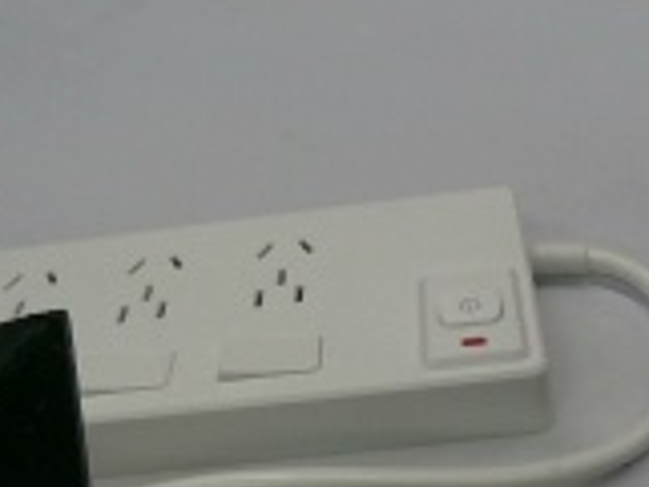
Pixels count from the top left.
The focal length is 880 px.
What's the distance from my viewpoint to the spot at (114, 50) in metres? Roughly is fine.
0.50
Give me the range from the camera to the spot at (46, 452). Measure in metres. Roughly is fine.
0.09
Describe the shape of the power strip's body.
It is a long rectangular block with slightly rounded corners.
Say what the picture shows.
A white power strip with several sockets, a power button and a red indicator lies on a pale grey surface, with its white cable curving around from the right and a dark object at the lower left.
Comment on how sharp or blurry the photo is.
The photo is soft and slightly blurry, with little fine detail.
